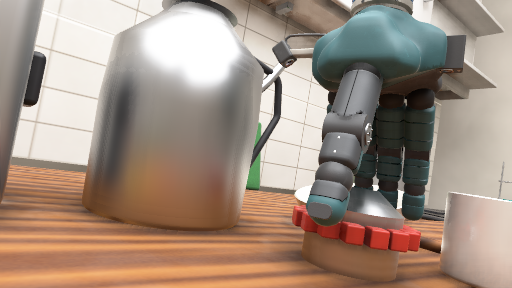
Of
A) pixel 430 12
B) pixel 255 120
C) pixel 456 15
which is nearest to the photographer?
pixel 255 120

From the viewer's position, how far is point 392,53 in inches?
10.89

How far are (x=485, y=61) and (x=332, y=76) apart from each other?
85.06 inches

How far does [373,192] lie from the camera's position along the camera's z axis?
31.4 centimetres

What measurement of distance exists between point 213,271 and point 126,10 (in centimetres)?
77.4

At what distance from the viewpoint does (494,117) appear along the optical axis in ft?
6.260

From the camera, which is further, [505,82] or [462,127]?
[462,127]

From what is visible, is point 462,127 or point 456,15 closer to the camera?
point 456,15

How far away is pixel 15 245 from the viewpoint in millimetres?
228

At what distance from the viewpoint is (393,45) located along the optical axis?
0.911 ft

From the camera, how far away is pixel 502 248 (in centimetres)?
31.1

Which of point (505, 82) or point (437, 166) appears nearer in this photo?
point (505, 82)

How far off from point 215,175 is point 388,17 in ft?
0.735

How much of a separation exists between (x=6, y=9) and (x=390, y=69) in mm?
308

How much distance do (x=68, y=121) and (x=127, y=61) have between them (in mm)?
505

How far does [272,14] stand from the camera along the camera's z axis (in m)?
1.102

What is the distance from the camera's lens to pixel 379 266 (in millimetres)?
288

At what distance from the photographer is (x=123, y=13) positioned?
82.2 cm

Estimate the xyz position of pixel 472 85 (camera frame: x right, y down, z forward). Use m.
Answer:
(1.072, -0.290, 1.664)

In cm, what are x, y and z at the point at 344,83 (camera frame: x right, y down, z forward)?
(7.6, -5.2, 28.8)

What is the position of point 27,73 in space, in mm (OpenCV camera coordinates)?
(-189, -58, 279)

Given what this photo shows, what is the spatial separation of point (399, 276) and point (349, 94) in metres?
0.179

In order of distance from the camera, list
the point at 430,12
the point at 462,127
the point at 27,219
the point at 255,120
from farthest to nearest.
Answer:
the point at 462,127 > the point at 430,12 > the point at 255,120 > the point at 27,219
